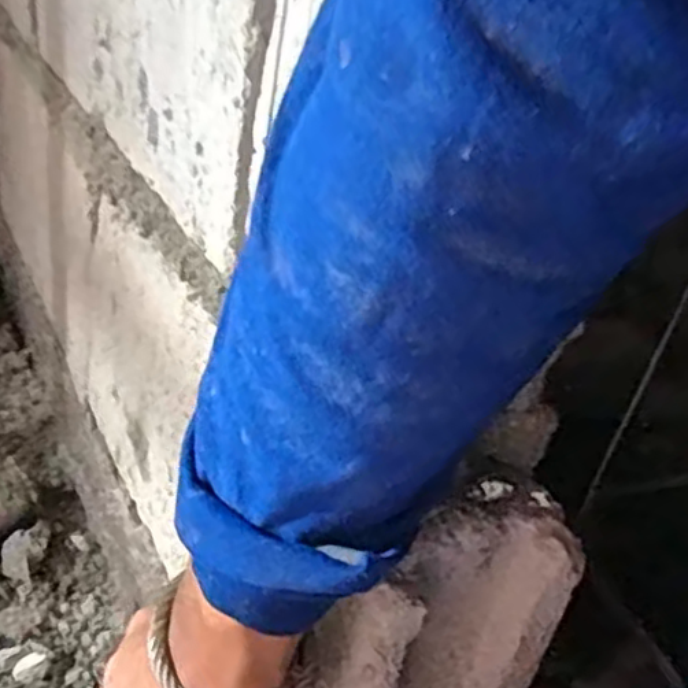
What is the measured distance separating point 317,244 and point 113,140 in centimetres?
38.2

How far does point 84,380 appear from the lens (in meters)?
0.66

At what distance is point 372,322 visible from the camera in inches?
7.82

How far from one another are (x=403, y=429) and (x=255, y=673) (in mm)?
111

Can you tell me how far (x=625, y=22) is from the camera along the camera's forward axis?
6.40 inches

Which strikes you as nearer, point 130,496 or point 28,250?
point 130,496

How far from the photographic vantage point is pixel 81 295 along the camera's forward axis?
0.64 meters

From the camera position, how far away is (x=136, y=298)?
527 mm

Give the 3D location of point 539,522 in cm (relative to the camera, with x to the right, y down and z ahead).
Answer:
(7.3, 6.9, 34.0)

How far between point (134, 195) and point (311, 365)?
330 millimetres

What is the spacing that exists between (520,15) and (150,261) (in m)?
0.36

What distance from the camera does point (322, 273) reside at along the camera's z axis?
0.647 ft

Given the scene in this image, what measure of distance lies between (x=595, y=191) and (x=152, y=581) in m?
0.44

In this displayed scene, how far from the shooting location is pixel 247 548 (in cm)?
24.2

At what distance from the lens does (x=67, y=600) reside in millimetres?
634

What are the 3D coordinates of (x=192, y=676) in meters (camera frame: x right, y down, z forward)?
(-0.052, 0.115, 0.284)

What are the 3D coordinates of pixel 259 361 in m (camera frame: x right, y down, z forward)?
(-0.022, 0.005, 0.221)

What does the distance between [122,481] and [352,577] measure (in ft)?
1.30

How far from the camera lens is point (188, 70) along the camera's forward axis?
16.32 inches
